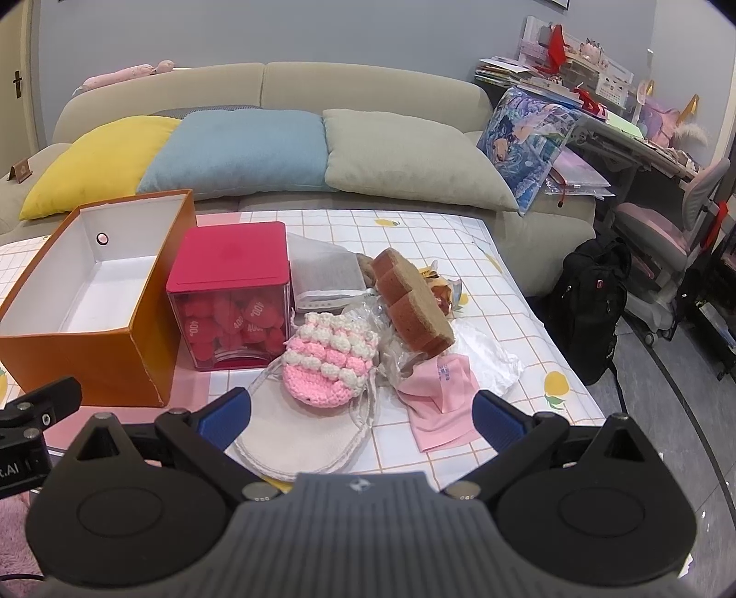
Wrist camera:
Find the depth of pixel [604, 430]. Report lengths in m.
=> 0.072 m
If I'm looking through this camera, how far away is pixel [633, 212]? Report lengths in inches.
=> 42.3 in
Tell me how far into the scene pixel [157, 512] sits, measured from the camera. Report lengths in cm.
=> 4.4 cm
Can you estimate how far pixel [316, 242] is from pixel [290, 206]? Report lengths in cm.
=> 28.1 cm
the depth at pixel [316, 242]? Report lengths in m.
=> 0.460 m
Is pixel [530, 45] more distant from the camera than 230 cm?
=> Nope
